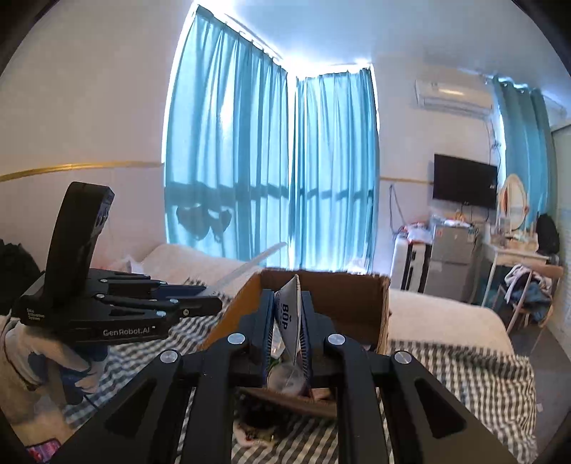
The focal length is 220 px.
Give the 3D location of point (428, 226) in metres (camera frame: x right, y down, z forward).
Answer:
(1.313, -0.118, 1.725)

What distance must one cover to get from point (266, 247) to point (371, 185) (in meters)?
1.218

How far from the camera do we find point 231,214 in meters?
1.489

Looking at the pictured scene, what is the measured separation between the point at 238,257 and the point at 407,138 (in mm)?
1872

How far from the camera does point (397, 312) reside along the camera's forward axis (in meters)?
0.493

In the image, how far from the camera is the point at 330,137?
2.148 m

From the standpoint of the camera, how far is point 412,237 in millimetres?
1542

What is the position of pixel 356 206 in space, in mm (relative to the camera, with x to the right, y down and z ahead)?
(730, -337, 2170)

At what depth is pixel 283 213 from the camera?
7.540ft

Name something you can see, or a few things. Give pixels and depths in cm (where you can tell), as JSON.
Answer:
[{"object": "comb", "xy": [250, 266]}, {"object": "white tube", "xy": [289, 321], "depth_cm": 9.9}, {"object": "box", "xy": [357, 300], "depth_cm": 39.1}]

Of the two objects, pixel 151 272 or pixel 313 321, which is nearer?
pixel 313 321

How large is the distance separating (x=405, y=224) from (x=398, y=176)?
466 millimetres

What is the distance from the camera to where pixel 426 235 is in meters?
1.550

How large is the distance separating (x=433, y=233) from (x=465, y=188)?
0.621 meters

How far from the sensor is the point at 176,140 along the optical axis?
1027 mm

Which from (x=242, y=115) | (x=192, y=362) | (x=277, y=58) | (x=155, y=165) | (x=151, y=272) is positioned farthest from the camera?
(x=277, y=58)

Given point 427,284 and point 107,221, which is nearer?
point 107,221

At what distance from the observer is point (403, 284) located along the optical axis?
1.604 metres
